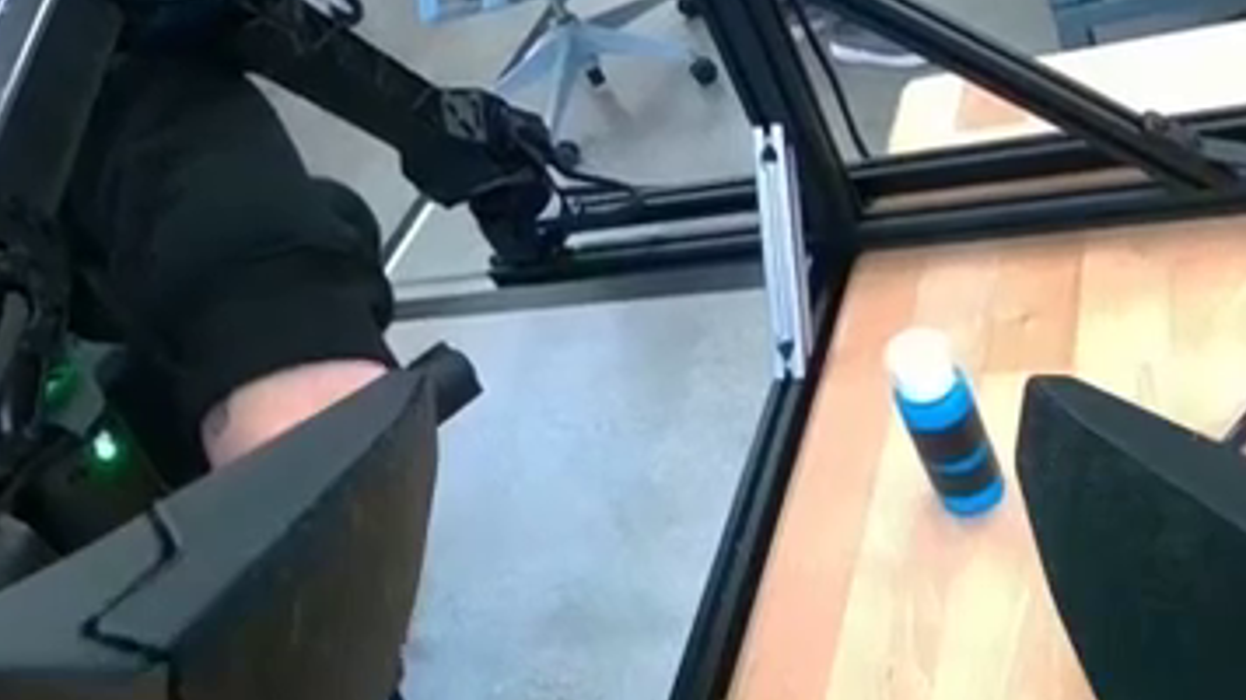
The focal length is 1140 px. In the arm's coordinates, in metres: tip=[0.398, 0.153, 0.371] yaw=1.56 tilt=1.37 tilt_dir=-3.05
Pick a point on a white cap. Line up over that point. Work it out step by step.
White cap: pixel (922, 358)
Spot straight below the gripper: below the image
Error right in the image ≈ -0.001 m
Error up in the image ≈ 0.314 m
Image right, in the arm's axes = (cos(yaw), sin(yaw)) = (cos(1.56), sin(1.56)) = (0.011, 1.000)
Image up, in the arm's axes = (-sin(yaw), cos(yaw)) = (-1.000, 0.011)
Move = error right × image right + error up × image up = -0.001 × (0.011, 1.000) + 0.314 × (-1.000, 0.011) = (-0.314, 0.002) m
Goal = tip + move = (0.398, 0.153) + (-0.314, 0.002) = (0.084, 0.155) m
Length of the move = √((-0.314)² + 0.002²) = 0.314 m
Lined up before the move (within 0.02 m)? 0.314 ≥ 0.02, so no
